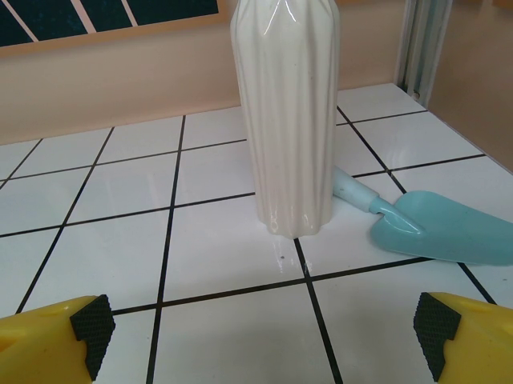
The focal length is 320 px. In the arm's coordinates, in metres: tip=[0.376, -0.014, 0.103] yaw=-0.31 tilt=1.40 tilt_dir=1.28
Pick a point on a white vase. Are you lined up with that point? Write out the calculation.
White vase: at (292, 112)
Spot straight below the gripper: below the image
Gap right in the image ~ 0.019 m
Gap up in the image ~ 0.110 m
Image right, in the arm's axes = (cos(yaw), sin(yaw)) = (cos(-0.31), sin(-0.31)) = (0.952, -0.305)
Image up, in the arm's axes = (-sin(yaw), cos(yaw)) = (0.305, 0.952)
Move = gap right * image right + gap up * image up = 0.019 * (0.952, -0.305) + 0.110 * (0.305, 0.952) = (0.052, 0.099) m
New position = tip + move = (0.376, -0.014) + (0.052, 0.099) = (0.428, 0.085) m
Distance to move = sqrt(0.052**2 + 0.099**2) = 0.112 m
Lined up (within 0.02 m)? 0.112 >= 0.02, so no
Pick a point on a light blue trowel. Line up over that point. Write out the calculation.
Light blue trowel: at (449, 228)
Spot straight below the gripper: below the image
Gap right in the image ~ 0.121 m
Gap up in the image ~ 0.106 m
Image right, in the arm's axes = (cos(yaw), sin(yaw)) = (cos(-0.31), sin(-0.31)) = (0.952, -0.305)
Image up, in the arm's axes = (-sin(yaw), cos(yaw)) = (0.305, 0.952)
Move = gap right * image right + gap up * image up = 0.121 * (0.952, -0.305) + 0.106 * (0.305, 0.952) = (0.148, 0.064) m
New position = tip + move = (0.376, -0.014) + (0.148, 0.064) = (0.524, 0.050) m
Distance to move = sqrt(0.148**2 + 0.064**2) = 0.161 m
Lined up before moving (within 0.02 m)? 0.161 >= 0.02, so no
